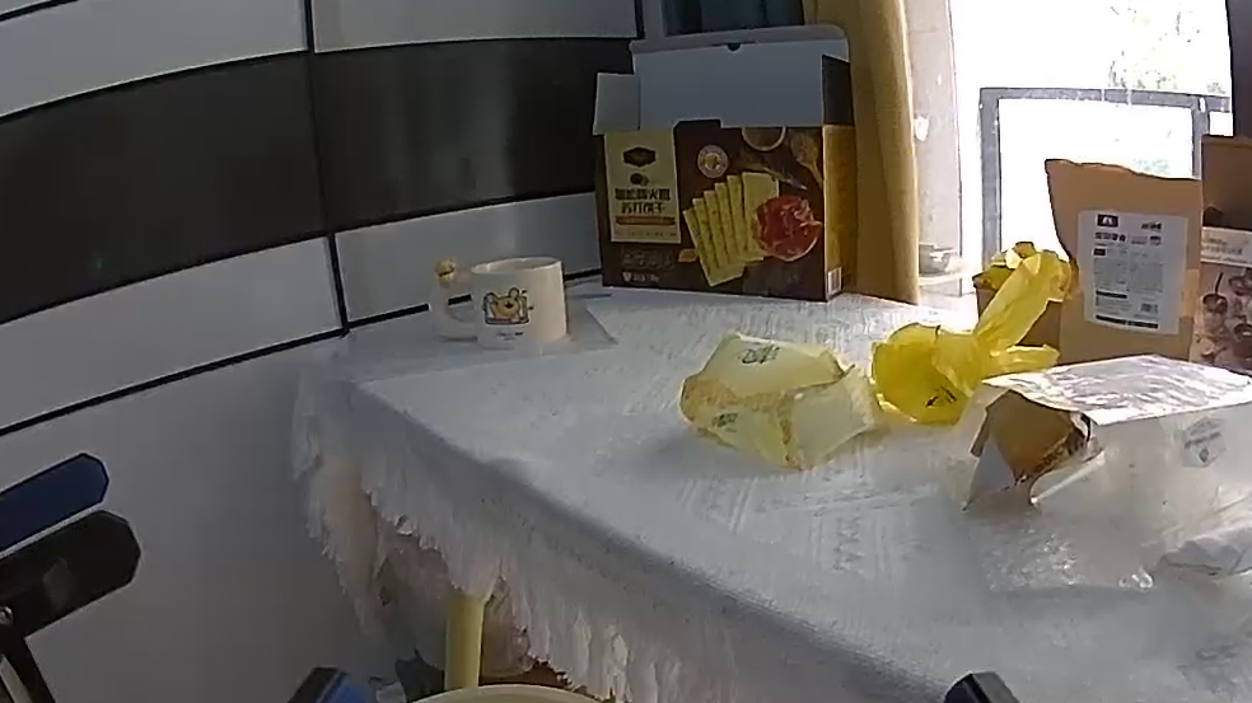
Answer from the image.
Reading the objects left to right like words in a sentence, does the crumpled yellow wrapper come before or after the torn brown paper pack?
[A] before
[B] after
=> A
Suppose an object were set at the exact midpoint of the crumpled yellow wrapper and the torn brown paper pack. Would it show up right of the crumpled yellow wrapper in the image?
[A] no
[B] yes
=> B
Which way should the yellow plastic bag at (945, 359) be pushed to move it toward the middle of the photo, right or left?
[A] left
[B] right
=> A
